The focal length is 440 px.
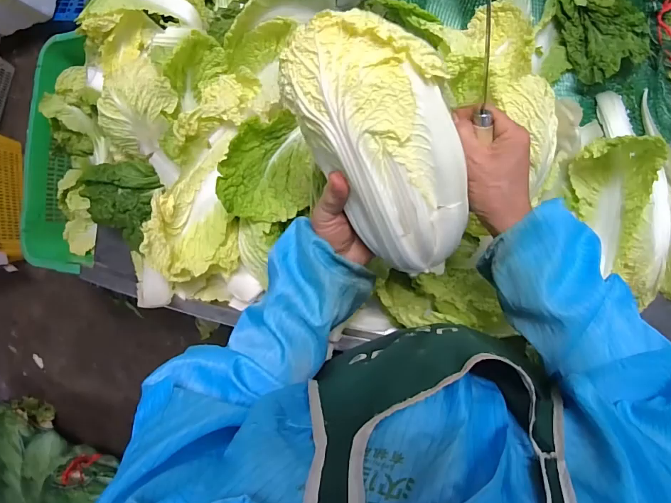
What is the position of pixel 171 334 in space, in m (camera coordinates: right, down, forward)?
(-0.545, 0.291, 1.388)

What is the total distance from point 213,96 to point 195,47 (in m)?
0.075

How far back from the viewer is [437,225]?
0.331 metres

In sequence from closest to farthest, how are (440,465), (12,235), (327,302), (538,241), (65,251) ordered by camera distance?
1. (440,465)
2. (538,241)
3. (327,302)
4. (65,251)
5. (12,235)

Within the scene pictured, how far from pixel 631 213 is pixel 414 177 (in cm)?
36.6

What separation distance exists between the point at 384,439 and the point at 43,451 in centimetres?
150.0

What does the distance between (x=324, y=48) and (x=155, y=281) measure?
41.4 centimetres

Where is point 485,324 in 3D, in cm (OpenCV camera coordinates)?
(18.3, 9.4, 51.5)

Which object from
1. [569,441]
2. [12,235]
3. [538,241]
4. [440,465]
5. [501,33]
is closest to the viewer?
[440,465]

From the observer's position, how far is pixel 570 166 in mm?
484

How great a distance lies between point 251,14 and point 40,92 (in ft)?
2.446

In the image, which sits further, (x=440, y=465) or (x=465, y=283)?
(x=465, y=283)

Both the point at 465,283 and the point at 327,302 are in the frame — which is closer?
the point at 327,302

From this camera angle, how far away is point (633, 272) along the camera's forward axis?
1.617 ft

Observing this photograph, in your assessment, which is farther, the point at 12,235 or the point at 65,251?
the point at 12,235

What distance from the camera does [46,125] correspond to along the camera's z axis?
0.884 metres

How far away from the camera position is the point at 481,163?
1.107 ft

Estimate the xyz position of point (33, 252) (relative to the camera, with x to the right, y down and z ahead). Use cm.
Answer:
(-71.6, 3.0, 86.5)

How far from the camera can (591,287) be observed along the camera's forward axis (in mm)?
304

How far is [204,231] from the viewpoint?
21.42 inches

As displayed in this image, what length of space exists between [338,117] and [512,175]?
0.491ft

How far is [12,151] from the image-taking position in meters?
1.346

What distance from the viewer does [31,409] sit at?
136.4cm
